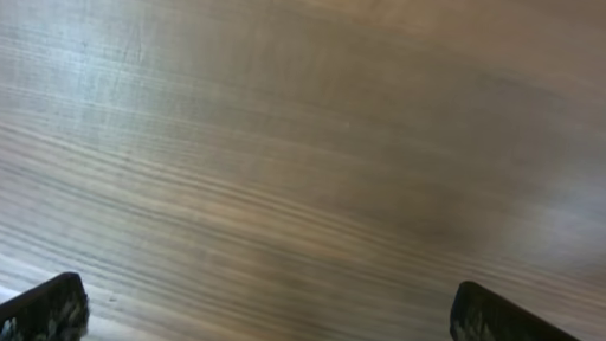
Judging by eye, the point at 387,315 is 10.5 inches from the camera.
Judging by eye, the point at 521,166 is 11.0 inches from the camera.
Judging by eye, the point at 416,194 is 10.5 inches from the camera.
Judging by eye, the point at 227,30 is 9.5 inches from the camera.
Judging by eye, the point at 366,34 is 10.1 inches from the camera.
Judging by eye, the point at 514,186 is 10.9 inches from the camera.
Measured in 3D, the distance from the point at 49,284 to the point at 514,186 is 11.2 inches.
The point at 49,284 sits 3.1 inches from the camera.
